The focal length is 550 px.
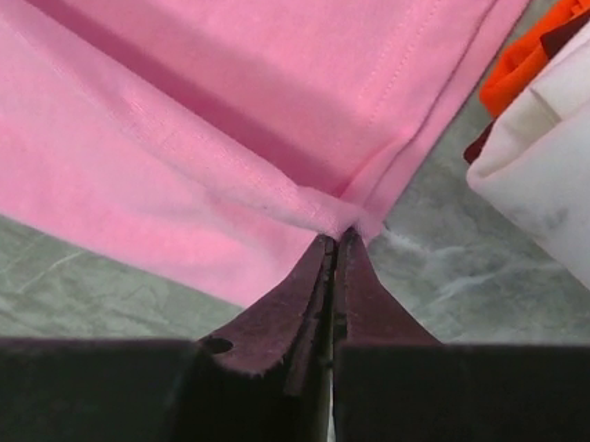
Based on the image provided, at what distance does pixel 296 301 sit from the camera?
97mm

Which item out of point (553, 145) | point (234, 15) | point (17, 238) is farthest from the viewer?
point (17, 238)

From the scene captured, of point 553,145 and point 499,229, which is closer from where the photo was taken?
point 553,145

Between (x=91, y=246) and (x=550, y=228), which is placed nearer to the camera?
(x=550, y=228)

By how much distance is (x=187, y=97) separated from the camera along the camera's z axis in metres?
0.180

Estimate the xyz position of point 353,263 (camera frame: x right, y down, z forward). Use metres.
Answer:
(0.013, 0.009, 0.119)

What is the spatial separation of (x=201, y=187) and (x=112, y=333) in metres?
0.078

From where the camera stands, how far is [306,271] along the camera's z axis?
0.115 metres

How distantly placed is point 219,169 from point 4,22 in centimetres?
7.6

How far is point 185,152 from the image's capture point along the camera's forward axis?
178 mm

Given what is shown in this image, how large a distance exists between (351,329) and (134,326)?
6.36 inches

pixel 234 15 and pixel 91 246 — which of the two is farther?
pixel 91 246

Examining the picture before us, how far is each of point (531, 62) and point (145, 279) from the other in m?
0.157

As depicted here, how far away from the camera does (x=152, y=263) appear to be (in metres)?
0.210

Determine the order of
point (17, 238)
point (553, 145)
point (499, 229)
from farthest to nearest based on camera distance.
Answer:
point (17, 238)
point (499, 229)
point (553, 145)

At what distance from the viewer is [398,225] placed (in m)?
0.195

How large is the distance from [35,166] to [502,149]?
158 mm

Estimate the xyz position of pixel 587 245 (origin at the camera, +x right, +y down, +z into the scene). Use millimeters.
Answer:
(63, 5, 111)

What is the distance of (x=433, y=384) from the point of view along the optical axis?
0.106ft

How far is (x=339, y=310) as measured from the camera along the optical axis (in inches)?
3.67

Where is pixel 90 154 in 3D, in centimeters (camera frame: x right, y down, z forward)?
(-6.9, -2.3, 19.2)

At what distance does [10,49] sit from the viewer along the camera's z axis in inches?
6.87

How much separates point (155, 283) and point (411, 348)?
19.2cm
